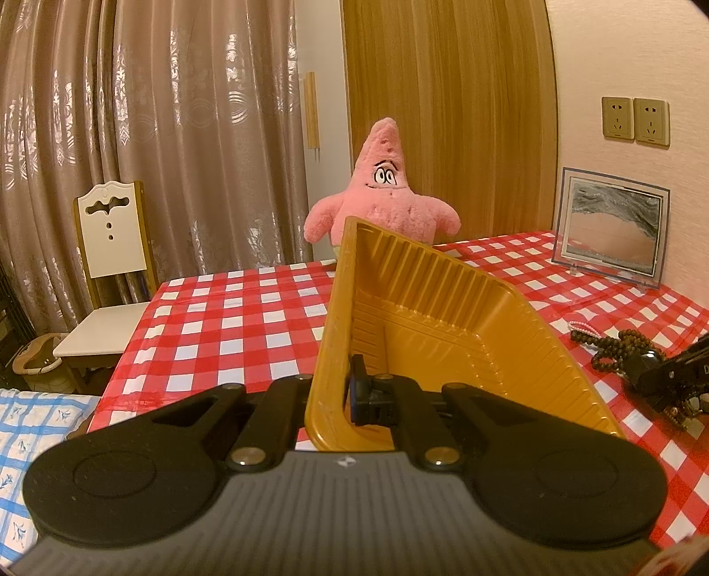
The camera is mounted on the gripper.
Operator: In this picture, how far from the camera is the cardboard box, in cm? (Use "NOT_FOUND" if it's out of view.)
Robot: NOT_FOUND
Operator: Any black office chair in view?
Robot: no
Operator: Give the pixel coordinates of the pink starfish plush. (Use "NOT_FOUND" if it's out of view.)
Robot: (386, 186)
Operator: Is a red checked tablecloth visible?
Robot: yes
